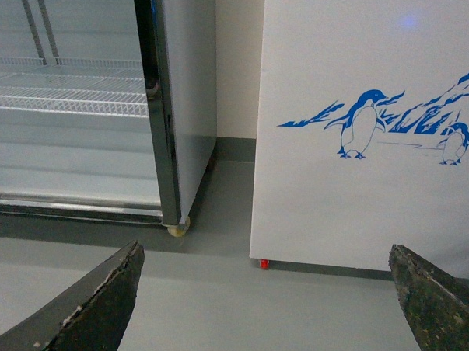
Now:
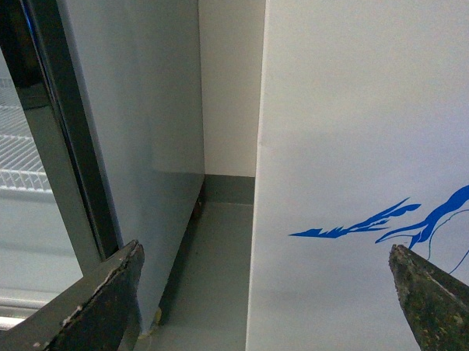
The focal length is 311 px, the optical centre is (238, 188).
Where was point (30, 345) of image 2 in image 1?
on the gripper
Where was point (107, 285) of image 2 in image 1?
on the gripper
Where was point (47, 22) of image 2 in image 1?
moved
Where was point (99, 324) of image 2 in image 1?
on the gripper
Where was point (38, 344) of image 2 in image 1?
on the gripper
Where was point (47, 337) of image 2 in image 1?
on the gripper
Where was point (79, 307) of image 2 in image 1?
on the gripper
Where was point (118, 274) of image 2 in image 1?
on the gripper
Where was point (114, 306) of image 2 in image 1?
on the gripper
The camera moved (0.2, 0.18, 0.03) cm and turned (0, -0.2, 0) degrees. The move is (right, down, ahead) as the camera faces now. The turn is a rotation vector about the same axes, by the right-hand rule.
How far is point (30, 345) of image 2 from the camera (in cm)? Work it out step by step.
Same point in image 1: it moves with the camera, so can't triangulate
Depth ≈ 5.9 cm
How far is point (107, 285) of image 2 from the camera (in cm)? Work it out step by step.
Same point in image 1: it moves with the camera, so can't triangulate
Depth ≈ 7.7 cm
